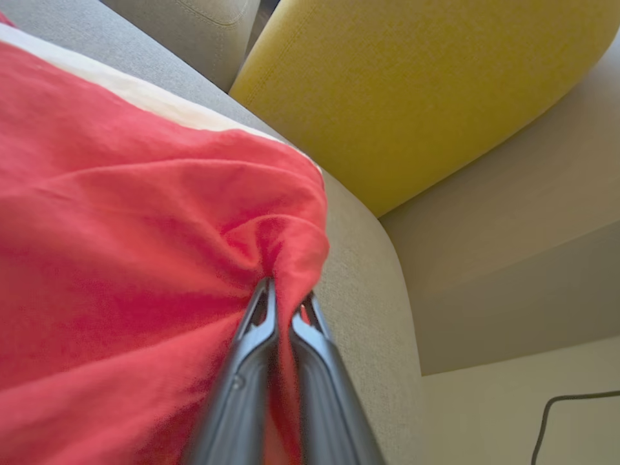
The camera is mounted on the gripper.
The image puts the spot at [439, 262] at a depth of 42 cm.
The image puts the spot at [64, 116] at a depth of 12 cm.
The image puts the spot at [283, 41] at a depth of 38 cm.
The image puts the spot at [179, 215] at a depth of 11 cm.
